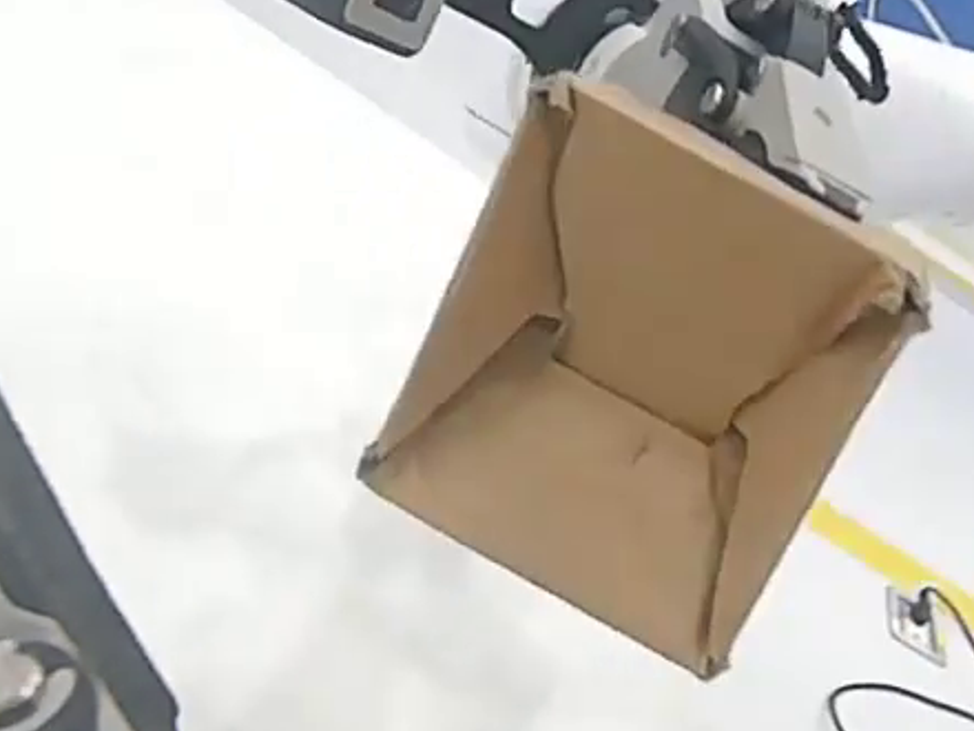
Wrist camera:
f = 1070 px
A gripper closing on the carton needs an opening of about 76 mm.
